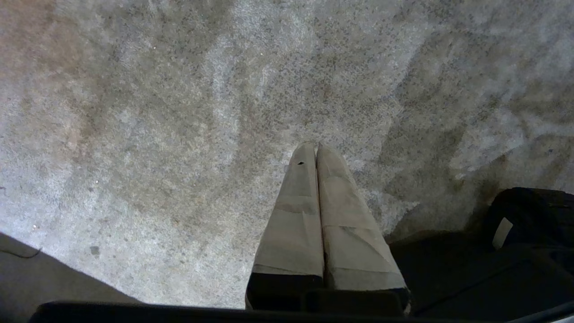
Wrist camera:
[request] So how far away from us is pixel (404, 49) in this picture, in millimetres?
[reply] Approximately 376 mm.
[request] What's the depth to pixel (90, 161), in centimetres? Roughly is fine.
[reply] Approximately 47 cm.
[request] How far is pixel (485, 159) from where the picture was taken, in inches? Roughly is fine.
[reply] Approximately 17 in.
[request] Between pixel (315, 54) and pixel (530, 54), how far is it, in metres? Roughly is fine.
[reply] Approximately 0.28 m.
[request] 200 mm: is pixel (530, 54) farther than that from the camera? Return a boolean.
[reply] True
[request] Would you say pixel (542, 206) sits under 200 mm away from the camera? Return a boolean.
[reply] False
